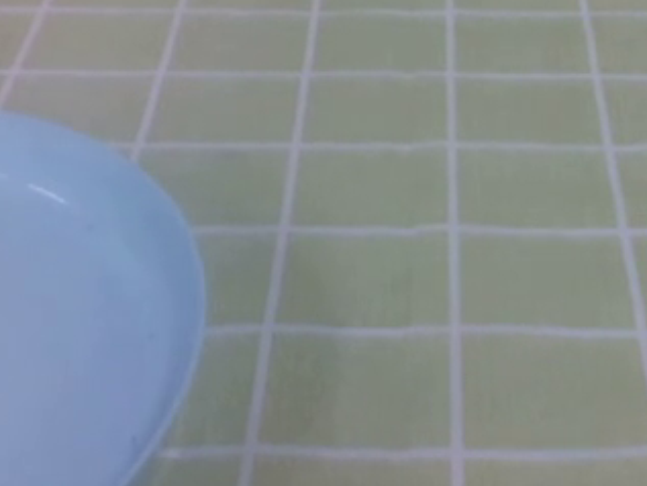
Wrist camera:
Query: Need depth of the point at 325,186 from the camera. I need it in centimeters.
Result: It's 35 centimeters away.
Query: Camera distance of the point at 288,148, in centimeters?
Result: Maybe 36 centimeters.
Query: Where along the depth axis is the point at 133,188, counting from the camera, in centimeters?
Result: Somewhere near 33 centimeters.
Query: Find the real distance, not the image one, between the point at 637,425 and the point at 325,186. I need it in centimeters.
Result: approx 11 centimeters
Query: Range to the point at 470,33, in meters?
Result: Estimated at 0.41 meters.
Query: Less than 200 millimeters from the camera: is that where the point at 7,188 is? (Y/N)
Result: N.
